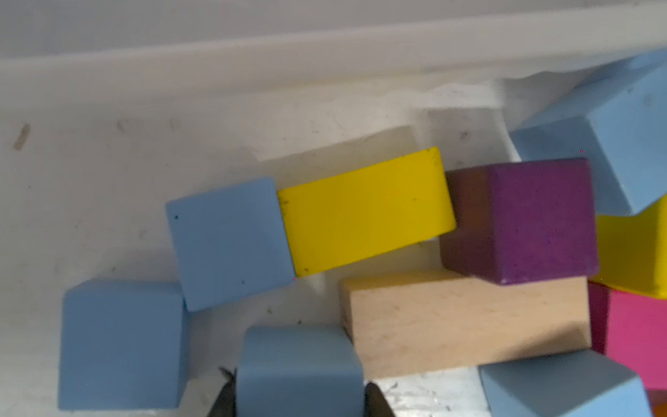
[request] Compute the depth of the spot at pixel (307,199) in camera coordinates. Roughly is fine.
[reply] 10cm
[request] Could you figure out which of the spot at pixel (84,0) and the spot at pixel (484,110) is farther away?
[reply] the spot at pixel (484,110)
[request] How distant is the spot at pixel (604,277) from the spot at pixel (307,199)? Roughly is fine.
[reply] 10cm
